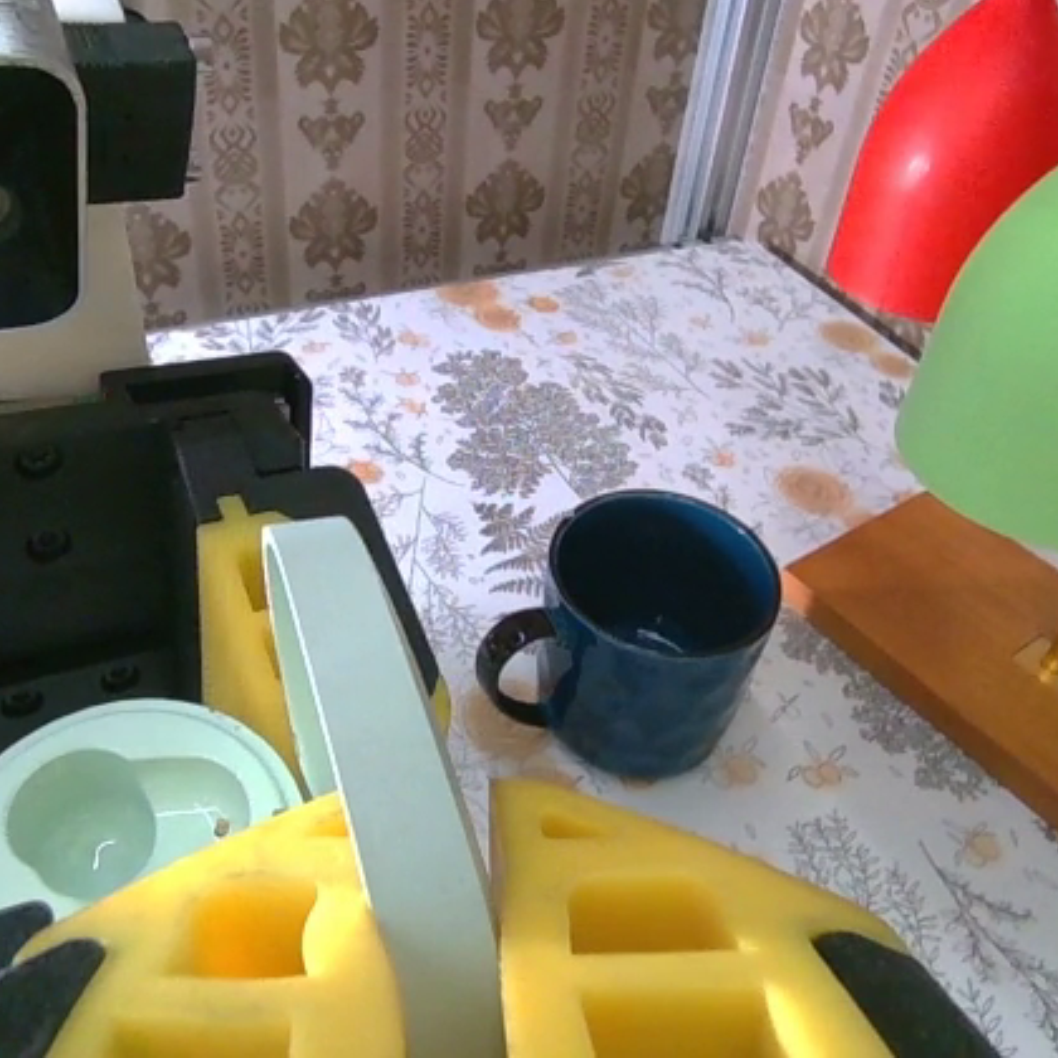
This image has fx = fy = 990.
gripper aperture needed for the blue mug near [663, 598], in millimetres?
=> About 86 mm.
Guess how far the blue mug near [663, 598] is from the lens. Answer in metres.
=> About 0.432 m.
